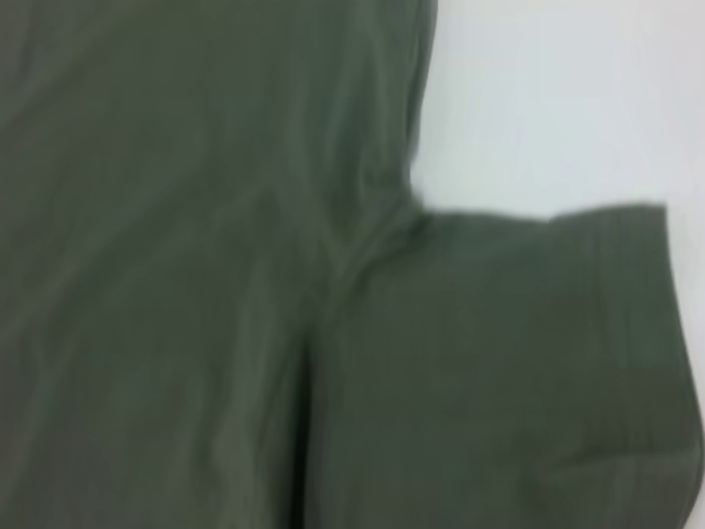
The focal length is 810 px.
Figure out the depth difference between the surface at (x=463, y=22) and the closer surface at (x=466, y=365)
Roughly 0.051 metres
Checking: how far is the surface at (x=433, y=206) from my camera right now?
Roughly 0.299 metres
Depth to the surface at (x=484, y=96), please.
Roughly 0.305 metres
